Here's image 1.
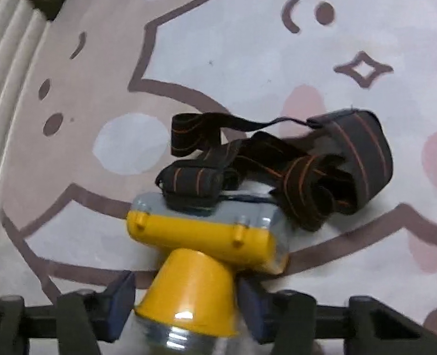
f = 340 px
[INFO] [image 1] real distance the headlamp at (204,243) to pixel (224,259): 1.0 centimetres.
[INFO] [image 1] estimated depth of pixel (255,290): 10.4 centimetres.
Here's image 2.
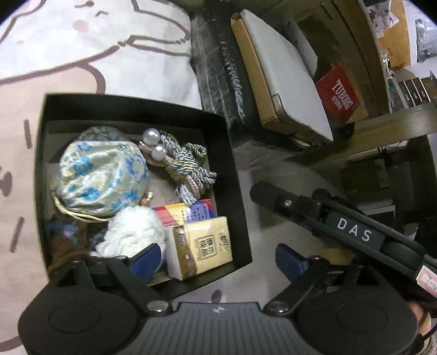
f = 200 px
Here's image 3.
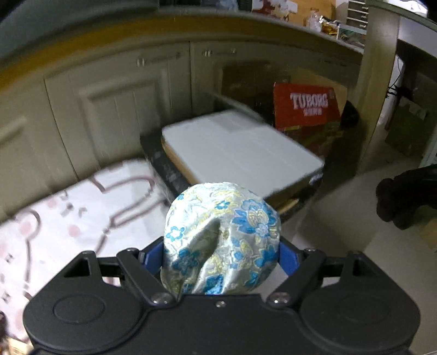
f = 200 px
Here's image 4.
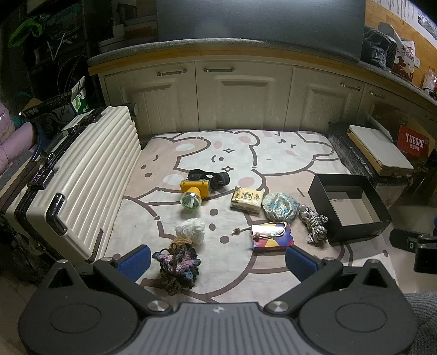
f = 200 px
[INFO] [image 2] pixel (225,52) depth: 24.1 centimetres.
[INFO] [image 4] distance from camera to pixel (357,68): 42.5 centimetres.
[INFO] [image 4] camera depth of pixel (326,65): 45.6 centimetres.
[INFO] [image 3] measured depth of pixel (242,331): 4.3 centimetres.
